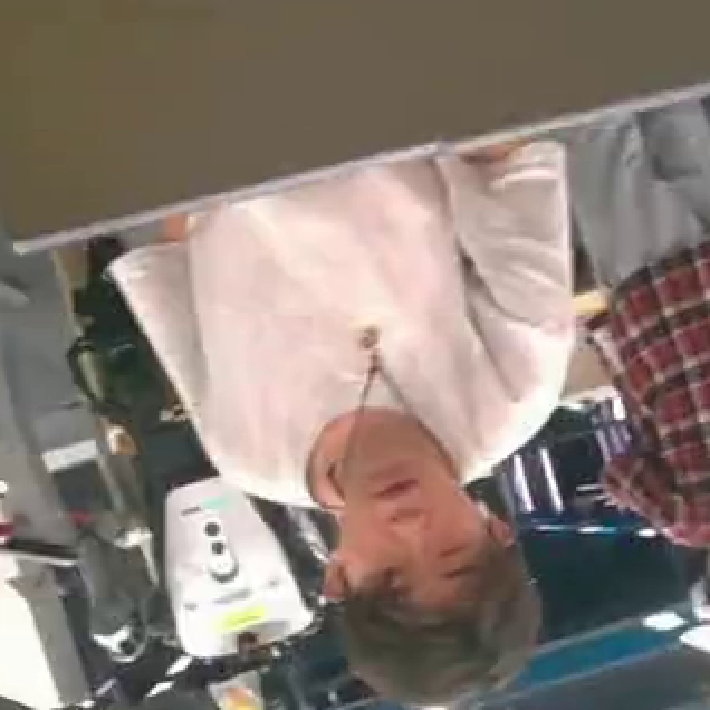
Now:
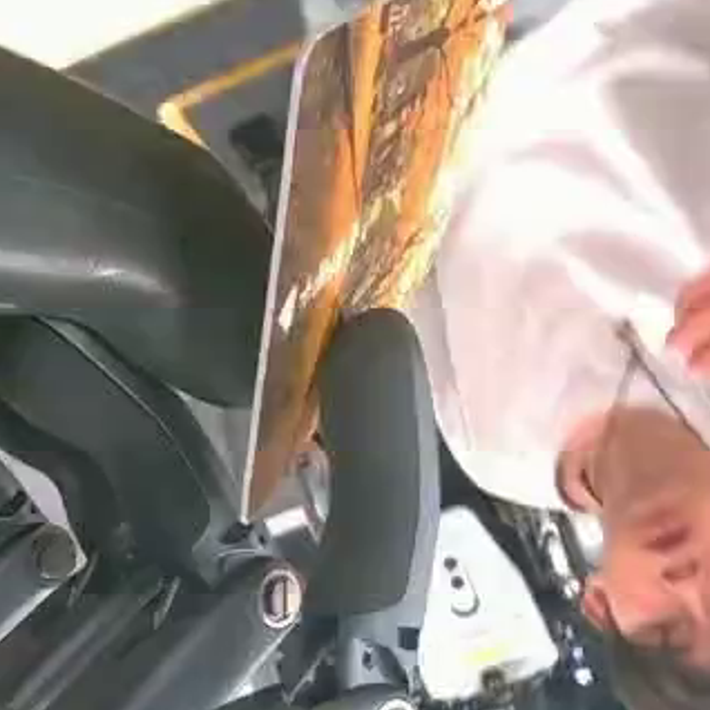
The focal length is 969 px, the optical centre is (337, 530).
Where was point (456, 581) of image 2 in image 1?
[217, 547]
